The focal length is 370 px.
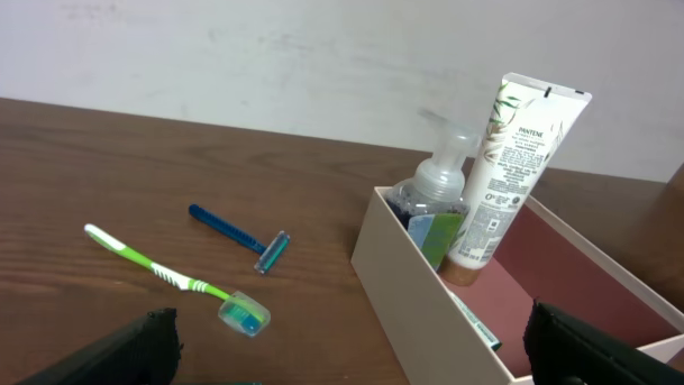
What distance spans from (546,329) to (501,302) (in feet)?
1.073

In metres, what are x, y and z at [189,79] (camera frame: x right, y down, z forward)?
(-0.227, -0.168, 0.543)

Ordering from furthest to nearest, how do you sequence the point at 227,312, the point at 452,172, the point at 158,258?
the point at 158,258 → the point at 452,172 → the point at 227,312

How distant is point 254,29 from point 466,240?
0.407 meters

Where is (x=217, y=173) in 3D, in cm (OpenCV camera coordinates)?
(-16.1, -2.5, 47.3)

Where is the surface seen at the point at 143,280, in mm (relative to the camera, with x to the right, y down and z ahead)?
(-168, 74, 306)

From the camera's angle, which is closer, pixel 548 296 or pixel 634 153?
pixel 548 296

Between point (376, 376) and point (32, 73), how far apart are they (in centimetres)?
58.9

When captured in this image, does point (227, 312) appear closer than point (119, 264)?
Yes

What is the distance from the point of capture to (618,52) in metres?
0.651

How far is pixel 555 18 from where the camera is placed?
1.949 ft

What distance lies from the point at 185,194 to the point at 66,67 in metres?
0.280

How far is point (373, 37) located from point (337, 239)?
1.081ft

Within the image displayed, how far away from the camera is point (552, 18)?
59.3 cm

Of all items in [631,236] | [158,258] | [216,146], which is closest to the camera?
[158,258]

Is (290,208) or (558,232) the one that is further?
(290,208)

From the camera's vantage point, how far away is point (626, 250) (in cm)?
53.5

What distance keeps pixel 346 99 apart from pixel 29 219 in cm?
43.9

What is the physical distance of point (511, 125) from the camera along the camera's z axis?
0.995ft

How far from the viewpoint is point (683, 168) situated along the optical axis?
850 mm

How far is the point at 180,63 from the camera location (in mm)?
527

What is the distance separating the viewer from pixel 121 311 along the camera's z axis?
278mm

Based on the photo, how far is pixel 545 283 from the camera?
1.219ft
